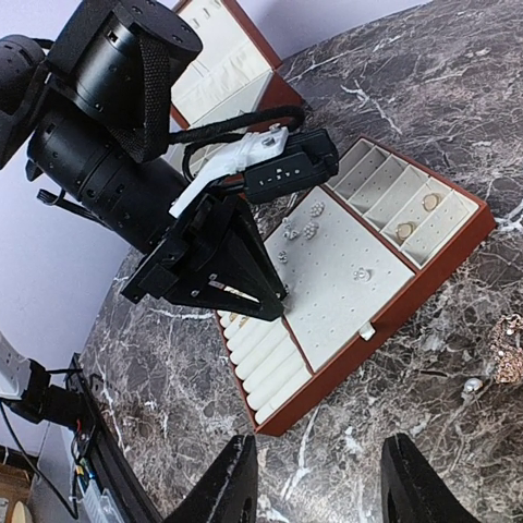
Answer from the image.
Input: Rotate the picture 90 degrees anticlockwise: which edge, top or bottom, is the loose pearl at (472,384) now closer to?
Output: top
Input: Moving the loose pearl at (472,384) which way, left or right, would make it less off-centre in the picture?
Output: left
